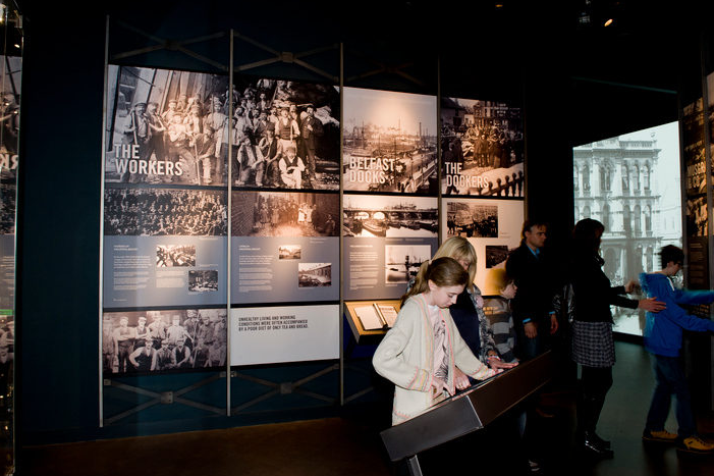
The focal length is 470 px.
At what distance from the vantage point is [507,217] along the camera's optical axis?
18.1 ft

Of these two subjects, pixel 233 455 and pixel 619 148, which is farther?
pixel 619 148

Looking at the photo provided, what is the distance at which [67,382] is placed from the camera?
414 centimetres

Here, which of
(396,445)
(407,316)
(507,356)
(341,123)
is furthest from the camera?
(341,123)

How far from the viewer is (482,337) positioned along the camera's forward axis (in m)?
3.01

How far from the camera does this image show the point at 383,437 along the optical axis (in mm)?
1553

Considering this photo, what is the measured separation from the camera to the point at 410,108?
17.0 ft

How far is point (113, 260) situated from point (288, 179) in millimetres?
1782

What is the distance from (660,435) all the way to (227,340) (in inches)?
151

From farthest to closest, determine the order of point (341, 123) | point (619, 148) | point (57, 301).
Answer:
1. point (619, 148)
2. point (341, 123)
3. point (57, 301)

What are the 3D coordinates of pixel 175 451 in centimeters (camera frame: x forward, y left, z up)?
(392, 152, -178)

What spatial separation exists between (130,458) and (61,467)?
489 mm

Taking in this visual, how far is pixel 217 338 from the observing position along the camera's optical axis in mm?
4454

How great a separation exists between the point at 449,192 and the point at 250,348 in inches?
107

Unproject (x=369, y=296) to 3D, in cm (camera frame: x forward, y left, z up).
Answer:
(496, -13, -61)

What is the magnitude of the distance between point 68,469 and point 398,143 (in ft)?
13.7

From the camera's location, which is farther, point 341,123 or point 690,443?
point 341,123

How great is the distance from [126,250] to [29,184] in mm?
1001

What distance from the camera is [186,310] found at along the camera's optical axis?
437 cm

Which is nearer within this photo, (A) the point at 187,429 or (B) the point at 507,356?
(B) the point at 507,356

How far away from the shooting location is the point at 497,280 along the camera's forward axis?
18.0 ft

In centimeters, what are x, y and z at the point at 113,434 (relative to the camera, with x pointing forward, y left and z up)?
(421, 220, -177)

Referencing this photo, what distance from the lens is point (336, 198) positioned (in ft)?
16.0
